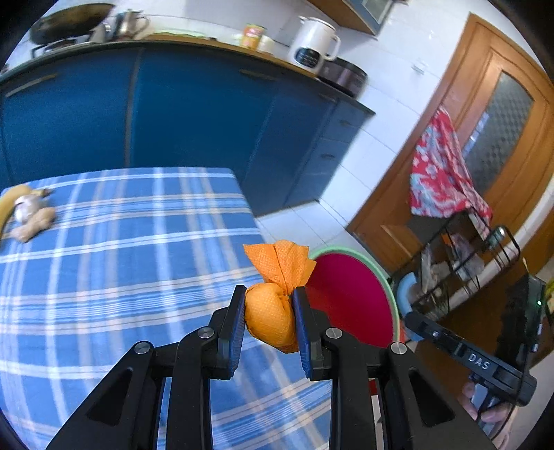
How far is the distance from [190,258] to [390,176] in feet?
4.089

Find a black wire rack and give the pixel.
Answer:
(460, 263)

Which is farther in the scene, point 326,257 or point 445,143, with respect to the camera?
point 445,143

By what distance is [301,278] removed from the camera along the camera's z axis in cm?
12.6

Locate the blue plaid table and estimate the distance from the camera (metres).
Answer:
(121,277), 0.195 metres

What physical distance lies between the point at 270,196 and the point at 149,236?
902 mm

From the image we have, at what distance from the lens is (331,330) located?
7.8cm

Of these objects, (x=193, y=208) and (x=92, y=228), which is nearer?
(x=92, y=228)

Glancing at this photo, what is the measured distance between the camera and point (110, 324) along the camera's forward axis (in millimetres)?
156

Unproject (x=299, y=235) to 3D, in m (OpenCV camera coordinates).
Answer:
(0.159, -0.007, 1.236)

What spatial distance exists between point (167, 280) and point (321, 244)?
110.9cm

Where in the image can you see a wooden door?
(484, 120)

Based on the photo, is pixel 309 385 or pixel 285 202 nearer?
pixel 309 385

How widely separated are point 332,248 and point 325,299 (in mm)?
174

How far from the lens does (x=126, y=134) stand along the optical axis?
0.412m

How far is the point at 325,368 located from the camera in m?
0.063

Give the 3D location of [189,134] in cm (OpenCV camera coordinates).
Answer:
(-24.7, -30.5, 55.0)

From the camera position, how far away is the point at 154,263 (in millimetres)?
224

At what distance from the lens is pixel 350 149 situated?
49.06 inches

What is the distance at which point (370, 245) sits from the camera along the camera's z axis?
1.355m
